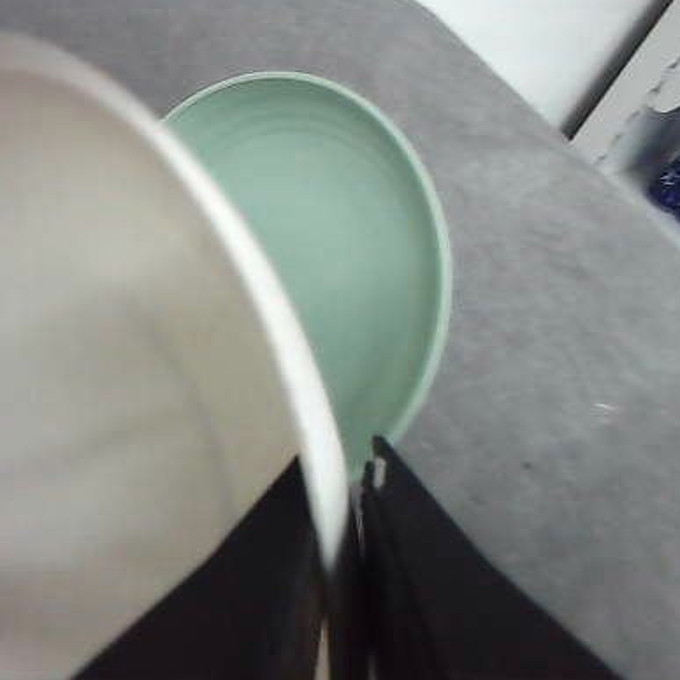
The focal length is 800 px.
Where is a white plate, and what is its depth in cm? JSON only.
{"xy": [39, 373], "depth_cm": 18.0}
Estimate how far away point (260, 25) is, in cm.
74.2
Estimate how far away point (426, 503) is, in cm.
10.4
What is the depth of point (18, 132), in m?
0.177
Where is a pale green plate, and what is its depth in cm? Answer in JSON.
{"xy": [325, 180], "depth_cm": 37.0}
